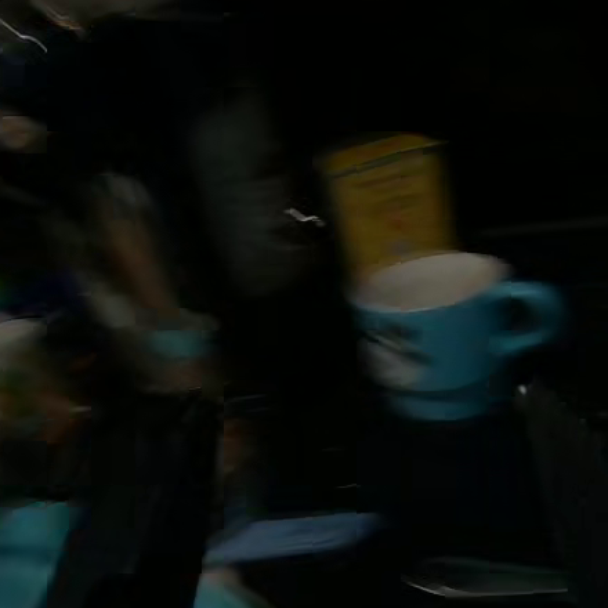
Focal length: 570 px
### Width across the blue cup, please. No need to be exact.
12cm

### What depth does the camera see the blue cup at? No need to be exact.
31cm

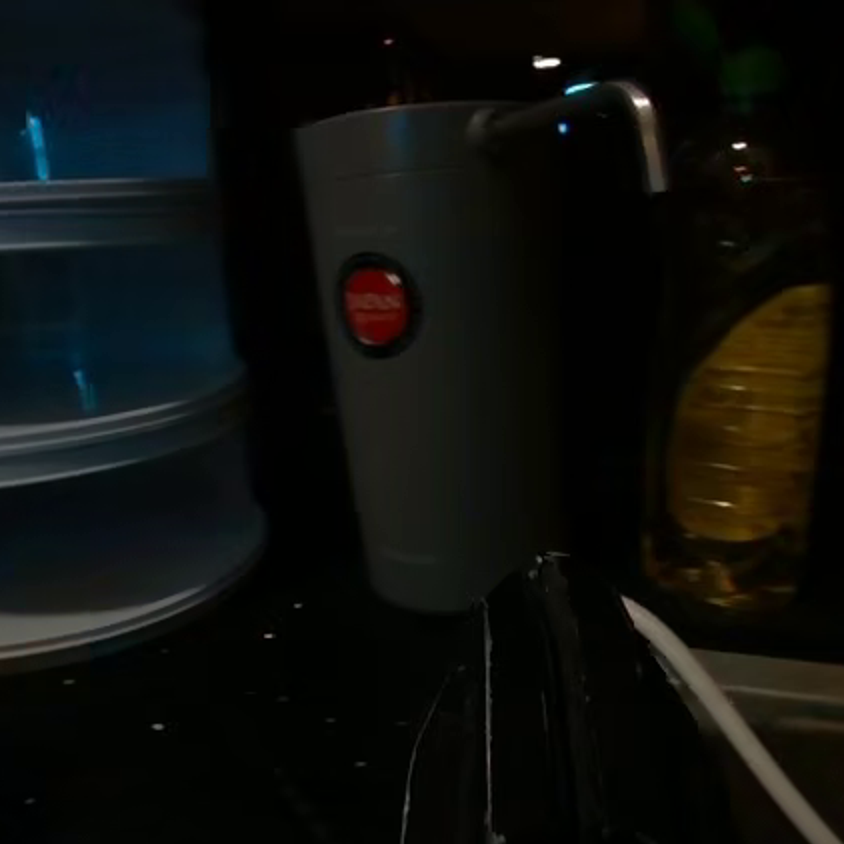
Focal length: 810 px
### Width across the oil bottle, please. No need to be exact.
8cm

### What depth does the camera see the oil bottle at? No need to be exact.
40cm

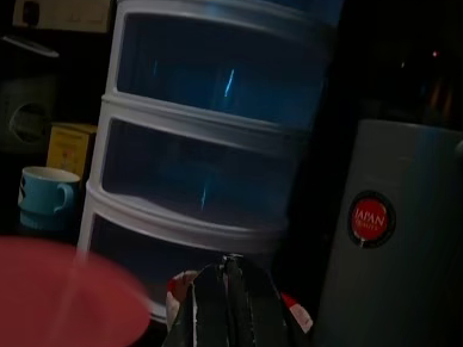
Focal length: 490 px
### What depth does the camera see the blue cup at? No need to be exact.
67cm

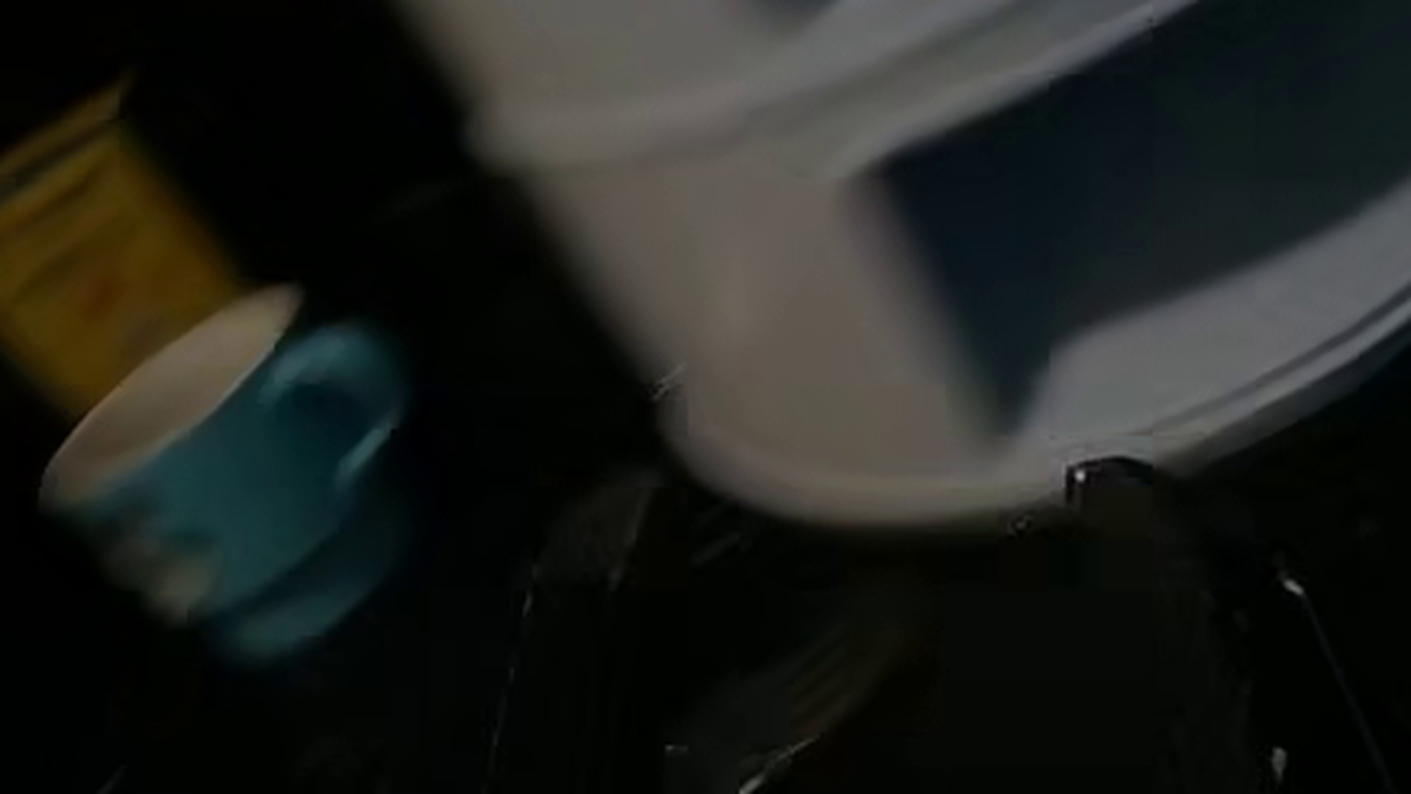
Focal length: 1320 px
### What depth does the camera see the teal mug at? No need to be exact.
36cm

